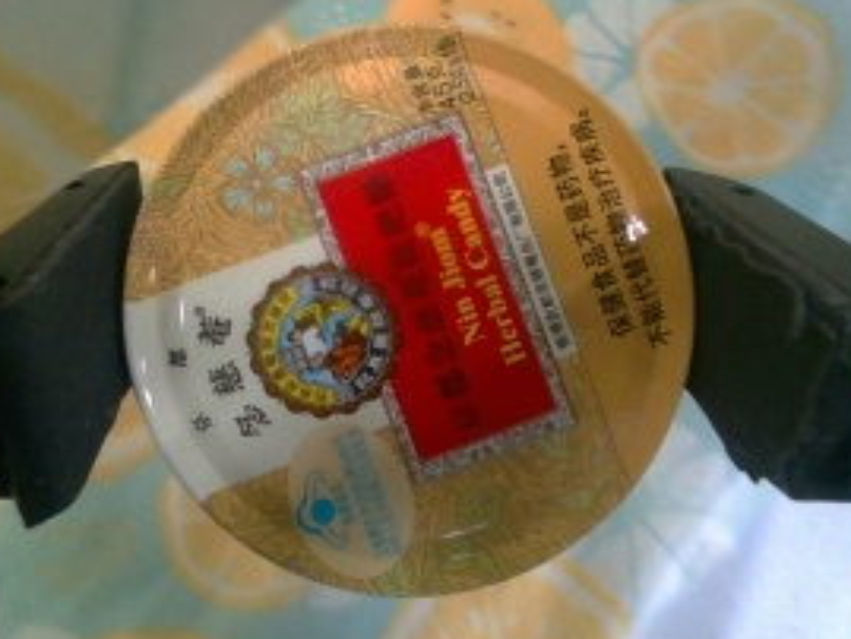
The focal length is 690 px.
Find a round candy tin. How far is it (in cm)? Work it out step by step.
Location: (409, 273)
Opposite edges: (128, 310), (691, 310)
Size in pixels = 691 - 128 = 563 px
Actual size: about 6.5 cm
Distance from the camera = focal length * actual size / size in pixels = 690 * 6.5 / 563 = 8.0 cm
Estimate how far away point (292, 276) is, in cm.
7.7
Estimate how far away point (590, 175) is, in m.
0.08
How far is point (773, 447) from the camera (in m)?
0.07
